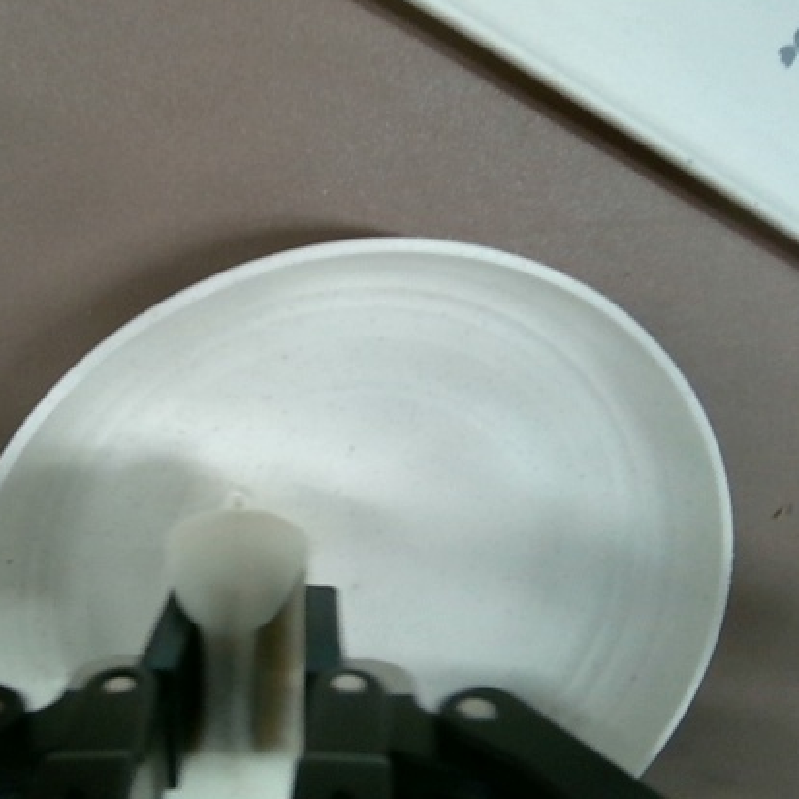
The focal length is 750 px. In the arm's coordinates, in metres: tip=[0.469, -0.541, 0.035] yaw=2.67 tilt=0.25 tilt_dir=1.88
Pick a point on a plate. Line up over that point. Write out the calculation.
Plate: pixel (489, 452)
Spot straight below the gripper: (251, 659)
Offset right in the image ≈ 0.065 m
Offset up in the image ≈ 0.032 m
Image right, in the arm's axes = (cos(yaw), sin(yaw)) = (cos(2.67), sin(2.67)) = (-0.891, 0.454)
Image up, in the arm's axes = (-sin(yaw), cos(yaw)) = (-0.454, -0.891)
Move = offset right × image right + offset up × image up = 0.065 × (-0.891, 0.454) + 0.032 × (-0.454, -0.891) = (-0.072, 0.001) m
New position = tip + move = (0.469, -0.541) + (-0.072, 0.001) = (0.397, -0.540) m
Distance to move = √((-0.072)² + 0.001²) = 0.072 m
Already lined up (within 0.02 m)? 0.072 ≥ 0.02, so no
